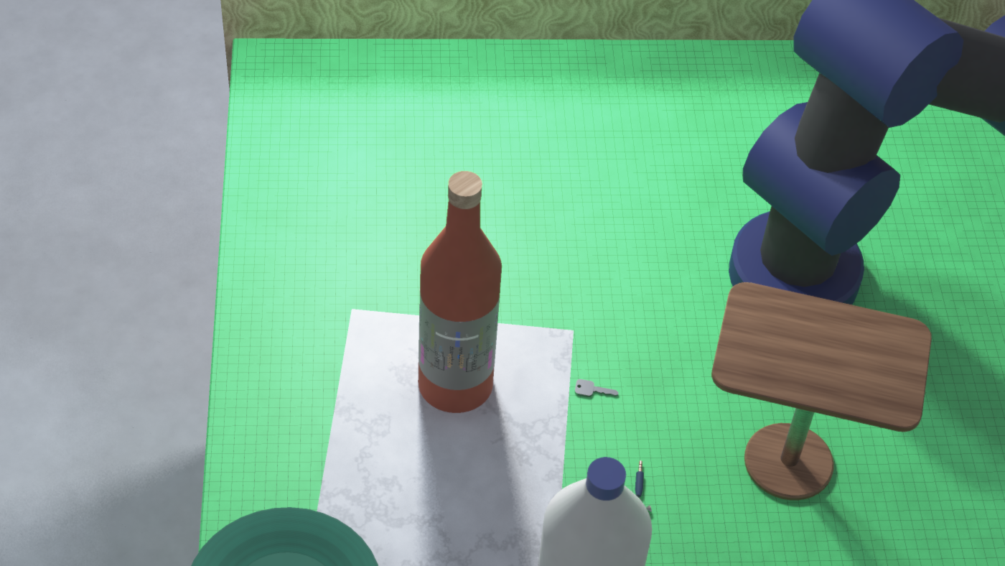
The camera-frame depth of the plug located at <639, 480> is 1.75 m.
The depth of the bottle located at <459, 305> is 1.66 m.
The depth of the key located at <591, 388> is 1.82 m.
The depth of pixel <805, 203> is 1.76 m.
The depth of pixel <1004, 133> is 1.80 m.
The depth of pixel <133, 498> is 2.69 m.
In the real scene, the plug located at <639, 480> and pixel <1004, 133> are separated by 0.50 m, point to point.
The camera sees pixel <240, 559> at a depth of 1.67 m.
